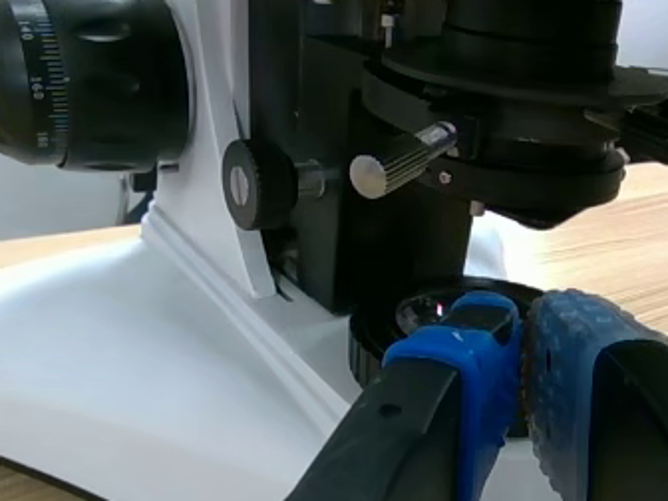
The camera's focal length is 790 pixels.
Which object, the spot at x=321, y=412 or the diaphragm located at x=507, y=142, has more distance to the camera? the spot at x=321, y=412
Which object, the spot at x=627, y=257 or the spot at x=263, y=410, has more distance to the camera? the spot at x=627, y=257
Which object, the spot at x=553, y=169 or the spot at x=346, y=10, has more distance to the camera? the spot at x=346, y=10
